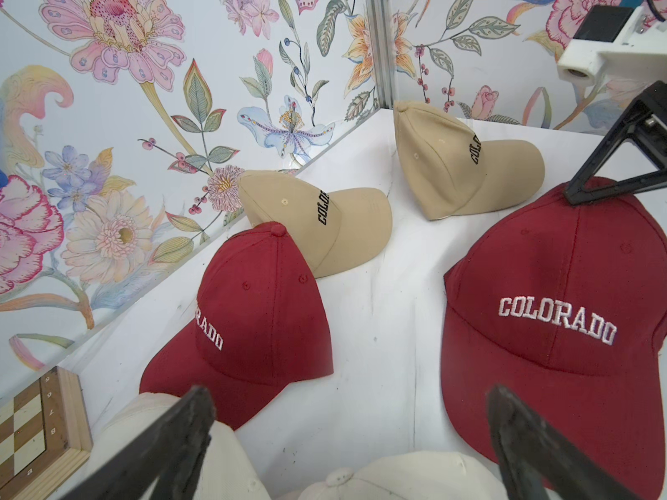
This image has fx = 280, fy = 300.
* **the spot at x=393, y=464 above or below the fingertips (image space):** below
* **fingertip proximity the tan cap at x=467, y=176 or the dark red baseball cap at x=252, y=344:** the dark red baseball cap
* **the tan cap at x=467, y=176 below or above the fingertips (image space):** above
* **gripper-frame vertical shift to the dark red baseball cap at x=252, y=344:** 108 mm down
